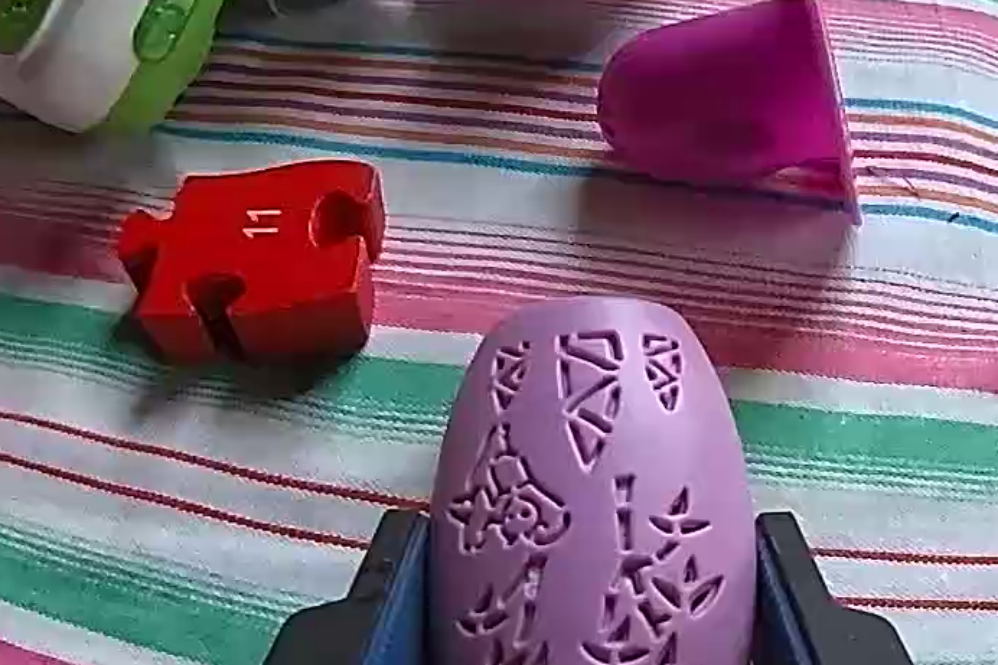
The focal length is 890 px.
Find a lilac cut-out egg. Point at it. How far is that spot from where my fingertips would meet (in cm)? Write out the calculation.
Where the fingertips would meet: pixel (593, 544), depth ~ 12.9 cm
Lilac cut-out egg: pixel (592, 558), depth ~ 10.0 cm
Forward = object depth - fingertip depth = 10.0 - 12.9 = -2.9 cm
Right of the fingertips ~ 0.0 cm
Down from the fingertips ~ -0.6 cm
Total distance = sqrt(forward**2 + right**2 + down**2) = sqrt((-2.9)**2 + 0.0**2 + (-0.6)**2) = 3.0 cm
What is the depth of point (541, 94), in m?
0.185
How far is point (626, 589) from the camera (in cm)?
9.8
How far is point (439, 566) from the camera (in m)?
0.109
